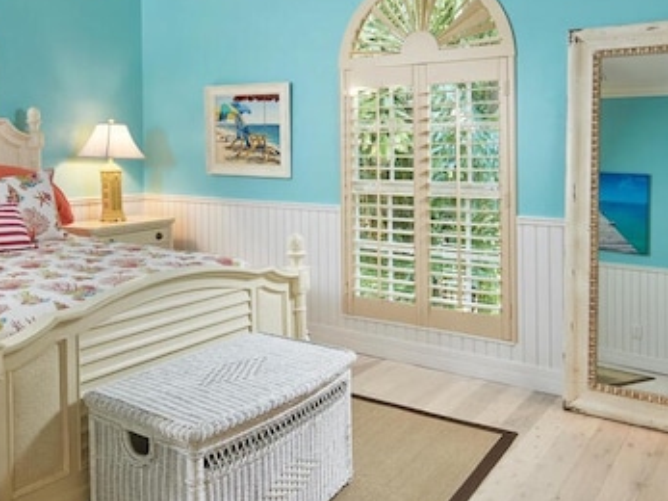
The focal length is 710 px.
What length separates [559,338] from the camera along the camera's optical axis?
150 inches

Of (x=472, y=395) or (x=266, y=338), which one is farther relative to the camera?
(x=472, y=395)

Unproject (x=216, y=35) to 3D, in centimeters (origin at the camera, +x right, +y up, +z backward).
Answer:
(-83, 151, -490)

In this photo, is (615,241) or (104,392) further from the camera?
(615,241)

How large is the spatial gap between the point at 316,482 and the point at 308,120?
267cm

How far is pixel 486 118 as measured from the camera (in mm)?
3907

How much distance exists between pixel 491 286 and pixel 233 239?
1.92m

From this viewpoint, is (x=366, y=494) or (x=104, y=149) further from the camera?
(x=104, y=149)

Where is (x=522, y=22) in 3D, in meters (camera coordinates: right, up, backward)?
(0.99, 1.20, -3.79)

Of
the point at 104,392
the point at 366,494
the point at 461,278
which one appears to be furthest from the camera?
the point at 461,278

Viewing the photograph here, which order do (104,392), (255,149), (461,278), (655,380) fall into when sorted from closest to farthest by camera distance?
(104,392), (655,380), (461,278), (255,149)

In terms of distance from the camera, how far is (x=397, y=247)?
4258 mm

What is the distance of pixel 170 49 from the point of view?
16.9ft

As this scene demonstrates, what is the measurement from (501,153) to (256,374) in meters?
2.13

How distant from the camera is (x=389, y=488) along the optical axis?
8.95ft

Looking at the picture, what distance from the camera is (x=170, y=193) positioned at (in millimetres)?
5296

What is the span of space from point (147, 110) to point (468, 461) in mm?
3635

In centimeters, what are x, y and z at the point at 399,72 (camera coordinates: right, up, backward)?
(37, 104, -413)

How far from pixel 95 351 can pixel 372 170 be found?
7.86 feet

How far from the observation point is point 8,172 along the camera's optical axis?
398cm

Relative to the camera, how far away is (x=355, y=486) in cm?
273

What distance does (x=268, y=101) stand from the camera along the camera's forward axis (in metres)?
4.69

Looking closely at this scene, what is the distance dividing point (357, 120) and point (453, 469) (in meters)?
2.24
